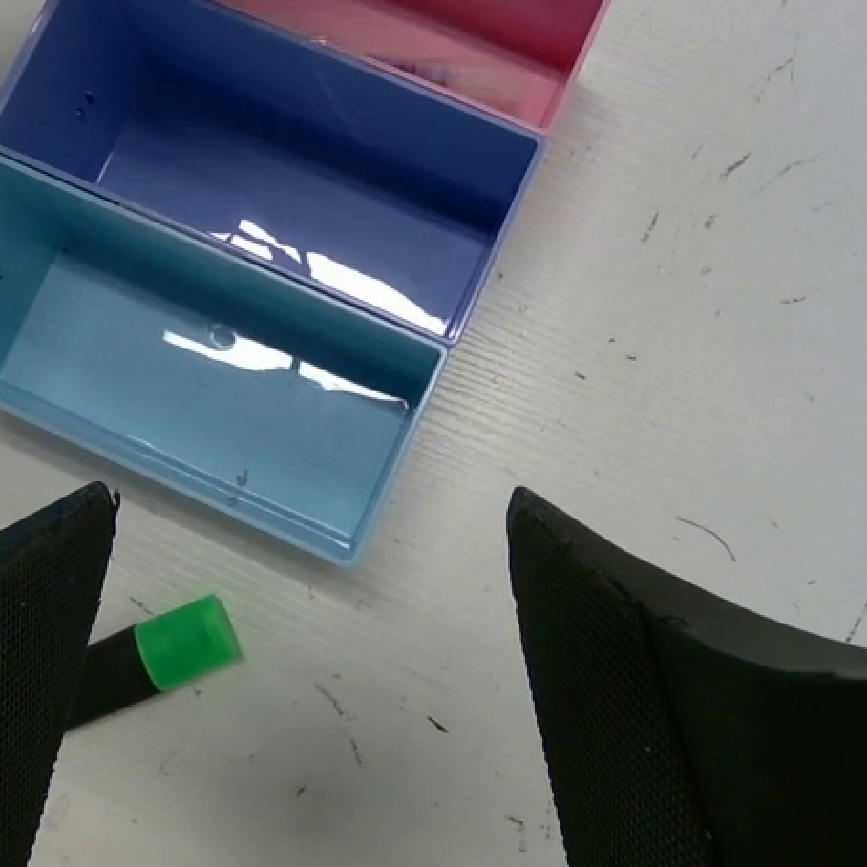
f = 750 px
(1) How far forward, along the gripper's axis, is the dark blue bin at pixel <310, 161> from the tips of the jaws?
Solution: 194 millimeters
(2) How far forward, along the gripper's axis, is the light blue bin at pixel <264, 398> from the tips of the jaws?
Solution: 113 millimeters
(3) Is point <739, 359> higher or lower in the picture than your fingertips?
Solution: higher
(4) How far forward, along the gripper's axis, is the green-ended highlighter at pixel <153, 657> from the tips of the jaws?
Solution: 25 millimeters
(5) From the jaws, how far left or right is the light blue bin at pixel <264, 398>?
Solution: 24 millimeters left
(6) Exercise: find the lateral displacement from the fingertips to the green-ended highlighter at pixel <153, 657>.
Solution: 63 millimeters left
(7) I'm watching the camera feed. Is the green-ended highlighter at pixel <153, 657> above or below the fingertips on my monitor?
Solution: below
